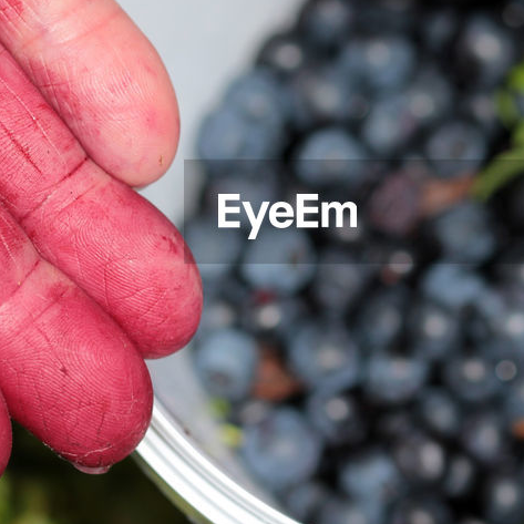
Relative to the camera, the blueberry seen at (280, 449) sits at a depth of 266mm.
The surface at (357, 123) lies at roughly 291mm from the camera.
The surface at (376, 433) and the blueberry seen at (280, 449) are 23mm apart.
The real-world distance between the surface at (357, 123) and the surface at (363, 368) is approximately 48mm.
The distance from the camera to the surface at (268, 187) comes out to 281mm.
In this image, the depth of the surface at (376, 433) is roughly 281mm.
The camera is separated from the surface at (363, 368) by 280mm.
